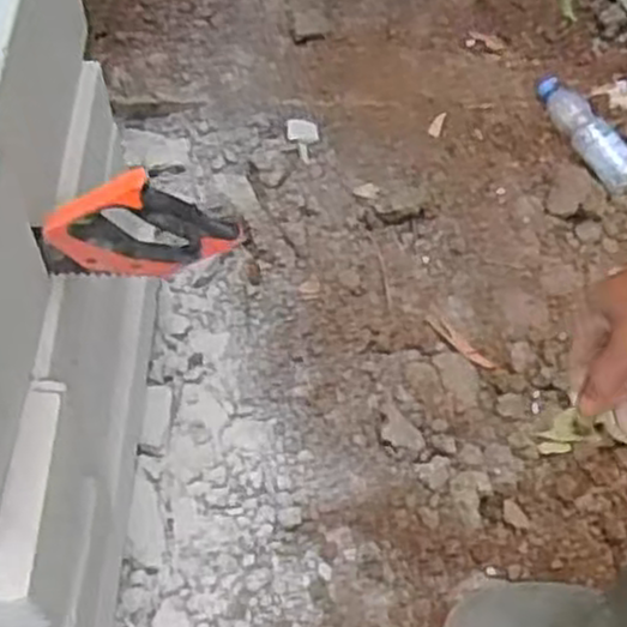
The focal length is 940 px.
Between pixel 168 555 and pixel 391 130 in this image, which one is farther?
pixel 391 130

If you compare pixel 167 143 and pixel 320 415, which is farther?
pixel 167 143

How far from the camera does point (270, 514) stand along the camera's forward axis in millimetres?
1183

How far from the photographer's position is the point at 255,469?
47.88 inches

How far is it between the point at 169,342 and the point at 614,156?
0.758m

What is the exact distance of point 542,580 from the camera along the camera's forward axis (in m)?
1.122

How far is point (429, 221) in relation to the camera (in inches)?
56.88

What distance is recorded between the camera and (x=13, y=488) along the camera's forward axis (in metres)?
0.769

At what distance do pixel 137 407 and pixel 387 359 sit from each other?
34.5 centimetres

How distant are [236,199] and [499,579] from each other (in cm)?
66.4

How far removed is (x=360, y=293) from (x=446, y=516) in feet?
1.201

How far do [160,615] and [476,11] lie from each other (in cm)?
114.5

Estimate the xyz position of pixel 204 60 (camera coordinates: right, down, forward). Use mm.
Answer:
(-175, -408, 1520)

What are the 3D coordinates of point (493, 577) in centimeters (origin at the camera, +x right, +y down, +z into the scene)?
(21.7, 31.8, 112.2)

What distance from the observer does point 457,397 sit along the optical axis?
1.268 meters

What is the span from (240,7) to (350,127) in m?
0.314

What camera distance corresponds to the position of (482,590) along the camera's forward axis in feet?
3.648

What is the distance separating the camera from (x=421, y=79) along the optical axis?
61.57 inches

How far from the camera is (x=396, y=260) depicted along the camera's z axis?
1410 mm

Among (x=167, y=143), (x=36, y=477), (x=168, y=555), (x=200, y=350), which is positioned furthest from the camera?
(x=167, y=143)

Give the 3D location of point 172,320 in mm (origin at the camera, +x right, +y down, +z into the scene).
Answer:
(-200, 10, 1345)

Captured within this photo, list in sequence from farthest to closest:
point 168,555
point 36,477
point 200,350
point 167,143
point 167,143, point 200,350, point 168,555, point 36,477

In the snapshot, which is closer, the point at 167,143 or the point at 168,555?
the point at 168,555
